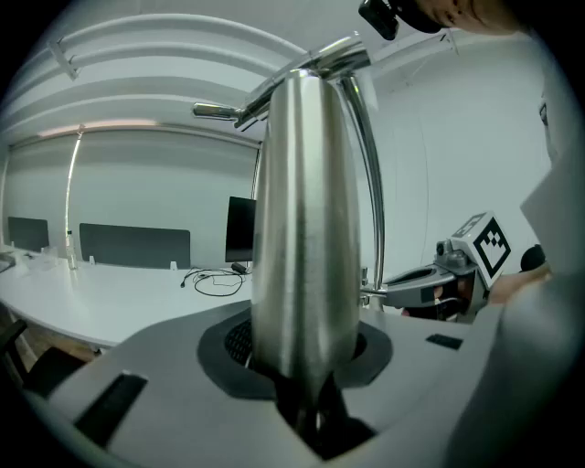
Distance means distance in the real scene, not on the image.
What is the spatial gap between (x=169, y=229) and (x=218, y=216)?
1.321 ft

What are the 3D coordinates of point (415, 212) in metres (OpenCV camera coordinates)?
(1.099, -0.186, 0.996)

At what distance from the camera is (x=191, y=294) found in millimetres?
503

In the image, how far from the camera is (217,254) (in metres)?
1.023

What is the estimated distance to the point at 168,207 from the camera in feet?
2.623

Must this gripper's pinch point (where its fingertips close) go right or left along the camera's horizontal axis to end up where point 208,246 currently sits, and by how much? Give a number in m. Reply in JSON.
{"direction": "left", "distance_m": 0.670}

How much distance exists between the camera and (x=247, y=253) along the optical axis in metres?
0.768

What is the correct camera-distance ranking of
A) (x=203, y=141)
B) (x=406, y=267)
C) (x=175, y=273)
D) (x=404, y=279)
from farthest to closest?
1. (x=406, y=267)
2. (x=203, y=141)
3. (x=175, y=273)
4. (x=404, y=279)

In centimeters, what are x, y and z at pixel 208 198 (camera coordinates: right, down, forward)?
(-65.1, -26.6, 95.5)

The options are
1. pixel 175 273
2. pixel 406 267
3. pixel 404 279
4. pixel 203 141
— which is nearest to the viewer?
pixel 404 279

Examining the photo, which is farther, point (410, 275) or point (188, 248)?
point (188, 248)

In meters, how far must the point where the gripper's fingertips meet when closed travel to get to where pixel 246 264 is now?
0.906

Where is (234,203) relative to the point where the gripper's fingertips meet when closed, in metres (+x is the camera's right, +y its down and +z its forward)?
(-0.316, -0.210, 0.573)

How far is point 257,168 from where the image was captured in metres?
1.141

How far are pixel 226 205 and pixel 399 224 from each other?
60.51 inches

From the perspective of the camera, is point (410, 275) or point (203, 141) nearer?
point (410, 275)

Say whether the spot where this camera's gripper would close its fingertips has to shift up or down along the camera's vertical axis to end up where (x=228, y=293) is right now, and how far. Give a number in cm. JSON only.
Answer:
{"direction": "down", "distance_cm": 23.2}

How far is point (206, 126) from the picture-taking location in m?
0.817

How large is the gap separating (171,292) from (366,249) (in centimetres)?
147.1

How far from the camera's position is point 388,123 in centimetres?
106.7

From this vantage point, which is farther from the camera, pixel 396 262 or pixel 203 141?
pixel 396 262

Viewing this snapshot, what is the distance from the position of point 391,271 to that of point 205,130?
2.055 metres

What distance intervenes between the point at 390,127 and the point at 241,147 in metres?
1.513

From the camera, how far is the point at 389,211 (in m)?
1.155

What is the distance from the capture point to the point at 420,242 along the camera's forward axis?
3.167ft

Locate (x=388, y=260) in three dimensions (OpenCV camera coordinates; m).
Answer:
(0.916, 0.270, 1.168)

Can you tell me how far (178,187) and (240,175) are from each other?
0.501 meters
